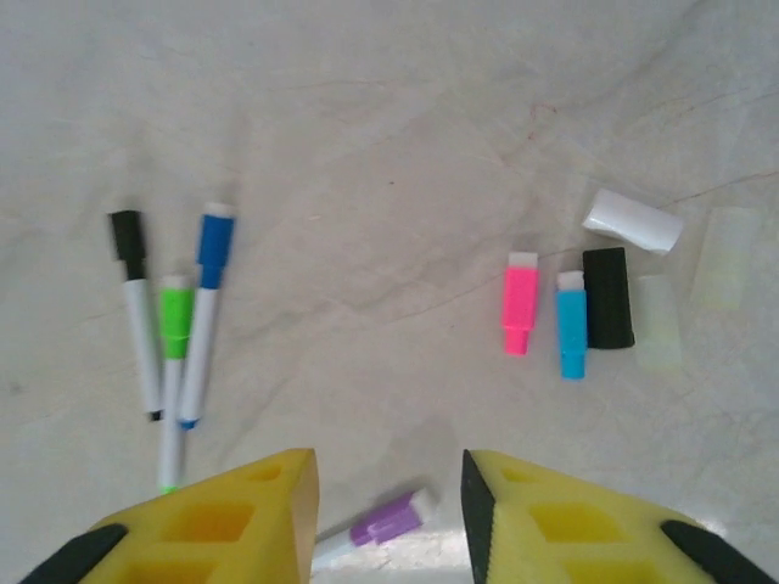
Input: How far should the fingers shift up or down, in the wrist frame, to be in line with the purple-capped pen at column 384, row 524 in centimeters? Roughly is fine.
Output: down: 11 centimeters
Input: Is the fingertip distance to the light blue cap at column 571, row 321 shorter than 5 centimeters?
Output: no
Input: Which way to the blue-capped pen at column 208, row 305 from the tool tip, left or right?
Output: left
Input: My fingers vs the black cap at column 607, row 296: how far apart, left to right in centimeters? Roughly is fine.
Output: right: 8 centimeters
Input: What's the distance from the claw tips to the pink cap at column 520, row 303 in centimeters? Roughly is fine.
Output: 11 centimeters
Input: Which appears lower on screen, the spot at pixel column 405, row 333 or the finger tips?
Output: the finger tips
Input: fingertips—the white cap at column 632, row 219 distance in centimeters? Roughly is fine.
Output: 13 centimeters
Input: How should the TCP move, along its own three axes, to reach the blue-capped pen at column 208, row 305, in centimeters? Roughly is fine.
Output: left: 9 centimeters, down: 3 centimeters, forward: 13 centimeters
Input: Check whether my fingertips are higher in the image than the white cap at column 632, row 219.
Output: no
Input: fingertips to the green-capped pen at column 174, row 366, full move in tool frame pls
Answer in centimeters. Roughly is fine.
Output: left: 11 centimeters, down: 6 centimeters, forward: 13 centimeters
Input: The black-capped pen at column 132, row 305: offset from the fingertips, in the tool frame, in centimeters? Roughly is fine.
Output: left: 13 centimeters, down: 4 centimeters, forward: 14 centimeters
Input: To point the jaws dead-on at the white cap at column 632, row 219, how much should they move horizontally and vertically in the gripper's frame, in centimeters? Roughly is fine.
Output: right: 9 centimeters, up: 2 centimeters
